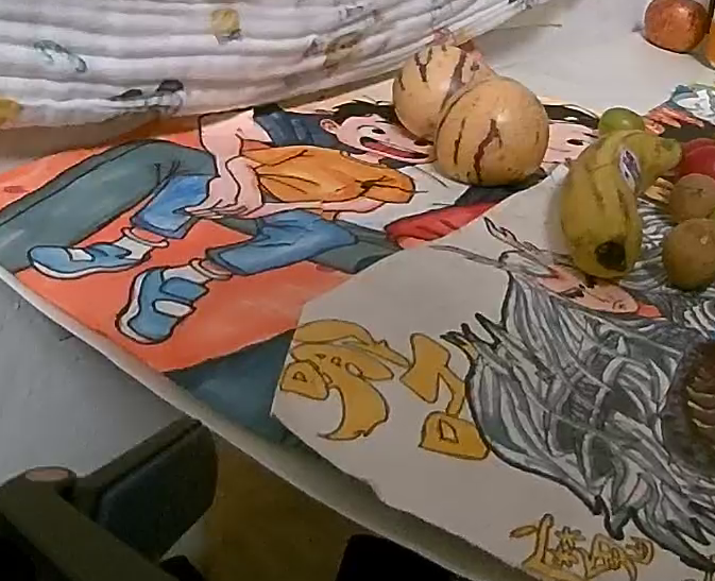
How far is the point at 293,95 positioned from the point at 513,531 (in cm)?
29.1

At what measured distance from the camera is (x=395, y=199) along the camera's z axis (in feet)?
1.105

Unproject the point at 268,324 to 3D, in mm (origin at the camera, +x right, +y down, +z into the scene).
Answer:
(-27, 10, 236)

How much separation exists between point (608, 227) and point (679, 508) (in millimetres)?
141

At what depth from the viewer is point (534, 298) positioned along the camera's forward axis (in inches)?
10.33

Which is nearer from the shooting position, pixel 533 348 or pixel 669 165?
pixel 533 348

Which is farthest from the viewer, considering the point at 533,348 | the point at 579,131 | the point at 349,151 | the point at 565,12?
the point at 565,12

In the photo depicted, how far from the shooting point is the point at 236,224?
29.8 cm

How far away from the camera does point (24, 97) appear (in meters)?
0.278

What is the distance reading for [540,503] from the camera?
17.1 centimetres

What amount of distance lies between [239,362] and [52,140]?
0.517 feet

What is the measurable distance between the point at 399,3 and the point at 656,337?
0.253 metres

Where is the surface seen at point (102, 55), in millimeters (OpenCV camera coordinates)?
(-104, -91, 293)

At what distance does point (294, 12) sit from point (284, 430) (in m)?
0.229

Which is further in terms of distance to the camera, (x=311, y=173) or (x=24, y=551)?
(x=311, y=173)

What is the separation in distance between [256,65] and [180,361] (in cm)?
18.3

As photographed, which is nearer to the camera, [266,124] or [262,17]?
[262,17]

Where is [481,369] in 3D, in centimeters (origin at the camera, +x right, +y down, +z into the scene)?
(3.5, 2.2, 21.8)

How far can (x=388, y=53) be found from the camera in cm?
43.4

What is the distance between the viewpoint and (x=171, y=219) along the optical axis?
0.296m

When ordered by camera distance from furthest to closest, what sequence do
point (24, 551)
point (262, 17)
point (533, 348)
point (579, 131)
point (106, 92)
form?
point (579, 131) > point (262, 17) > point (106, 92) > point (533, 348) > point (24, 551)

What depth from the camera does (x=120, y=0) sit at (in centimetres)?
28.5

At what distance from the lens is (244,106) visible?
37.3cm
